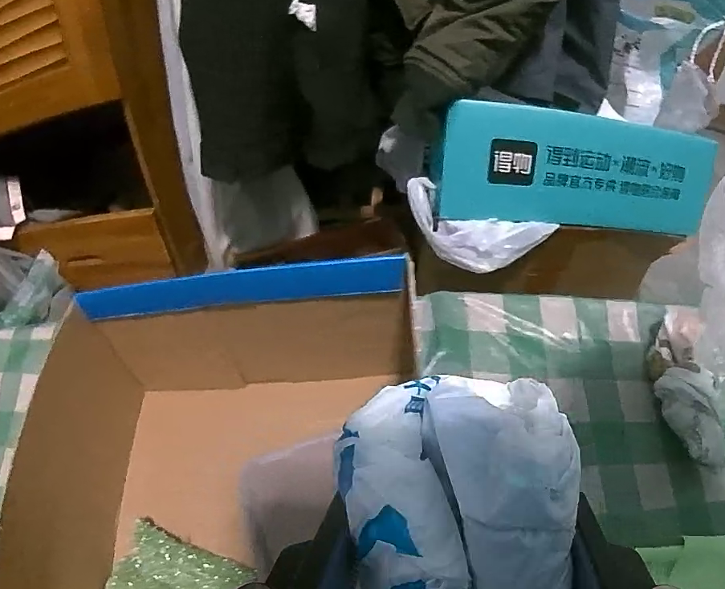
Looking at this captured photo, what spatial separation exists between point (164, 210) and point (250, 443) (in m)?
0.575

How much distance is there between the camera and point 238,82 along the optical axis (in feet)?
1.681

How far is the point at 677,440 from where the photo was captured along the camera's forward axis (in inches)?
12.13

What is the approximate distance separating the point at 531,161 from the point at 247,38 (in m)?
0.342

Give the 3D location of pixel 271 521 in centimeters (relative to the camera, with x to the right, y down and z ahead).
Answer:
(-5.8, 13.0, 26.5)

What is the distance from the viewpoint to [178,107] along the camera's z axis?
0.612 metres

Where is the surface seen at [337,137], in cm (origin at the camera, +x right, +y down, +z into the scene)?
(-3.5, -18.8, 57.1)

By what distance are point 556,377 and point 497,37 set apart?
0.341 m

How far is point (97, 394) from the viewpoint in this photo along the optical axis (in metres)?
0.304

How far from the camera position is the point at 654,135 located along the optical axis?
0.479 m

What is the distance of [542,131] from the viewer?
0.487 m

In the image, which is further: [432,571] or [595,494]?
[595,494]

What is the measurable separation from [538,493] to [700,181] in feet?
1.965

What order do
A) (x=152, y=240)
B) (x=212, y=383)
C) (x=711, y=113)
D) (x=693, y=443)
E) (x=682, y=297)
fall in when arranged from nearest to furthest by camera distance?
(x=693, y=443), (x=212, y=383), (x=711, y=113), (x=152, y=240), (x=682, y=297)

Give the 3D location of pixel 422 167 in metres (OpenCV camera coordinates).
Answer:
(0.072, -0.164, 0.615)

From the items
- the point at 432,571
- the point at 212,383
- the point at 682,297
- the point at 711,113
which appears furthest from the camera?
the point at 682,297

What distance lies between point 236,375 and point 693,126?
605mm

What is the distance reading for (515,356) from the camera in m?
0.347

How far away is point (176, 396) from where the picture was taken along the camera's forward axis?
1.179 feet

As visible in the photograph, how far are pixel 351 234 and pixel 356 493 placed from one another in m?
0.710

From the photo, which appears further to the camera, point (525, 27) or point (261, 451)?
point (525, 27)

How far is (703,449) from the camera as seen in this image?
0.866 feet

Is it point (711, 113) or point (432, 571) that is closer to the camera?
point (432, 571)
